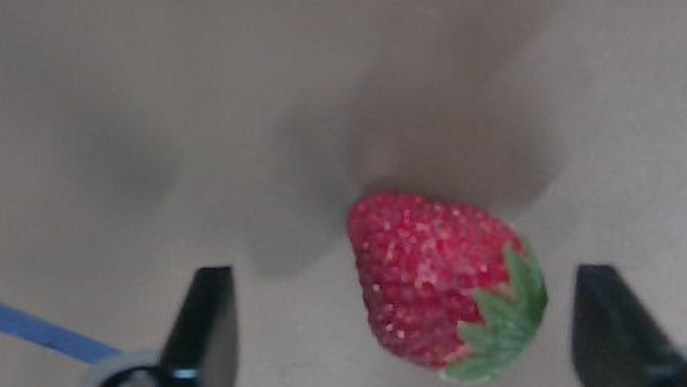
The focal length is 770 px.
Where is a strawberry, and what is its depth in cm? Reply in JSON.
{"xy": [451, 280], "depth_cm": 13.6}
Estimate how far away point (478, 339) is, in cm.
13.6
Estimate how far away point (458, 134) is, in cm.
14.3
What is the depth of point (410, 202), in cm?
14.8
